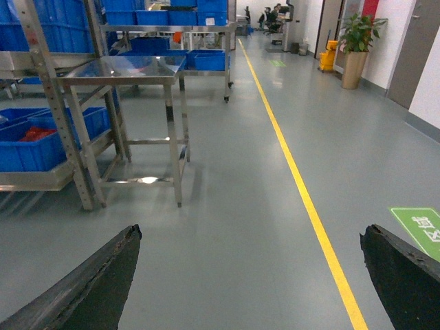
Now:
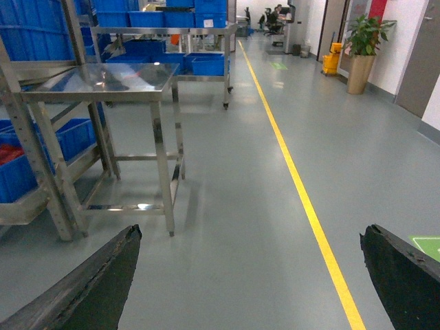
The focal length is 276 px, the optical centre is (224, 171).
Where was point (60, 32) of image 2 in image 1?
[82, 28]
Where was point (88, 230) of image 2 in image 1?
[106, 201]
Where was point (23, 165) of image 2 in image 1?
[54, 141]
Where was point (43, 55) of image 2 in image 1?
[69, 48]
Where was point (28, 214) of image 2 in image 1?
[59, 182]
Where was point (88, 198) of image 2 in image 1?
[105, 175]
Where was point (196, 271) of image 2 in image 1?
[202, 233]
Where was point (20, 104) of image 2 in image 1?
[55, 88]
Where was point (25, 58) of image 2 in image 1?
[55, 49]
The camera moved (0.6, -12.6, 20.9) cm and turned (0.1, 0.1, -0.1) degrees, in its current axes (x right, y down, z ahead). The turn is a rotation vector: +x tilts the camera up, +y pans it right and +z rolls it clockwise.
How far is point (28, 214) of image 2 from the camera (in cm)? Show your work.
In image 1: (59, 182)
Lens distortion: small
With the camera's turn undone = (59, 182) rotated by (-0.1, -0.1, 0.1) degrees = (58, 182)
Disparity in y = 182 - 214 = -32 px
Pixels from centre = 182 - 171 = 11 px
Depth = (focal length * move down - pixels from centre * move ahead) / disparity = (276 * (-12.6) - 11 * 20.9) / (-32) = (-3477.6 - 229.9) / (-32) = -3707.5 / (-32) = 115.9 cm
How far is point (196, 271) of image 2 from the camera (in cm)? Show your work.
In image 1: (202, 233)
Lens distortion: small
With the camera's turn undone = (202, 233) rotated by (-0.1, -0.1, 0.1) degrees = (201, 233)
Disparity in y = 233 - 271 = -38 px
Pixels from centre = 233 - 171 = 62 px
Depth = (focal length * move down - pixels from centre * move ahead) / disparity = (276 * (-12.6) - 62 * 20.9) / (-38) = (-3477.6 - 1295.8) / (-38) = -4773.4 / (-38) = 125.6 cm
